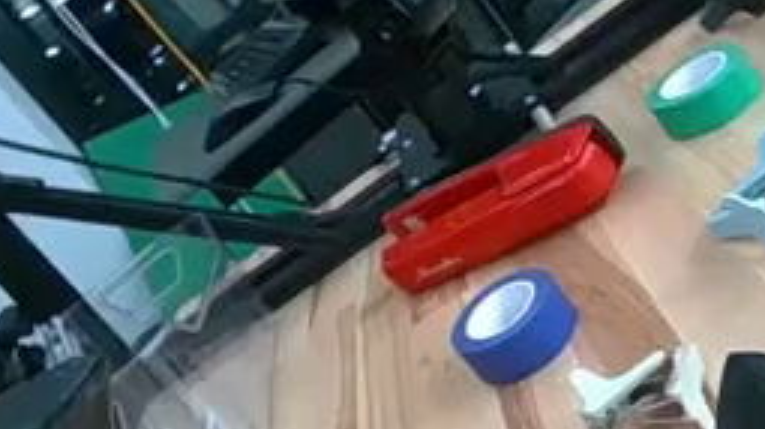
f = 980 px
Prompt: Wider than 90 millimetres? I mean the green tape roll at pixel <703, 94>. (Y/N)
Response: N

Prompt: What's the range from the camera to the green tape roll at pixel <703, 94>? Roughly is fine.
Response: around 55 centimetres

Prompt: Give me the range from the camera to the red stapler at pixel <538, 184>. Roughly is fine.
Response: around 58 centimetres

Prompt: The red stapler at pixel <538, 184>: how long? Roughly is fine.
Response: around 17 centimetres

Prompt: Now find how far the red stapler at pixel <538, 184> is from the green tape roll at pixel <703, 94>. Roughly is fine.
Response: around 10 centimetres

